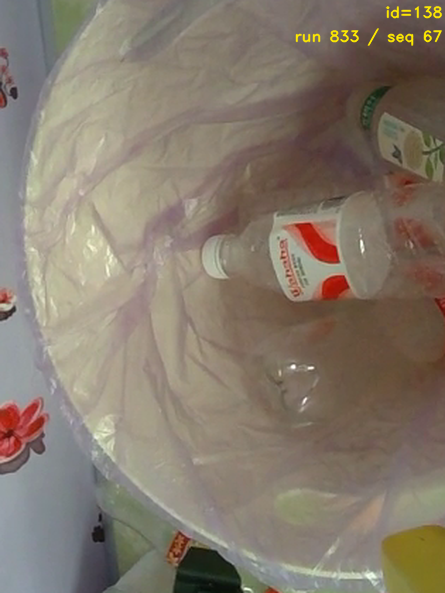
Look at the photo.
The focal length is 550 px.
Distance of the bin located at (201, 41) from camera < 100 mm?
no
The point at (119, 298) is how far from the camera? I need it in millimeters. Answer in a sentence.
It's about 332 mm away.
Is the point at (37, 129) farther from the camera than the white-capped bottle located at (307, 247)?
no
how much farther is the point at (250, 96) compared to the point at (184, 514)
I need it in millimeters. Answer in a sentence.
It's 88 mm deeper.
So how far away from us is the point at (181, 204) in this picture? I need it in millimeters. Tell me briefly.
Roughly 378 mm from the viewpoint.
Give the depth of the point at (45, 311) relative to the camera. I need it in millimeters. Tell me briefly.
Estimated at 294 mm.
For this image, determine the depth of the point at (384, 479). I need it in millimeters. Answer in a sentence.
The depth is 268 mm.
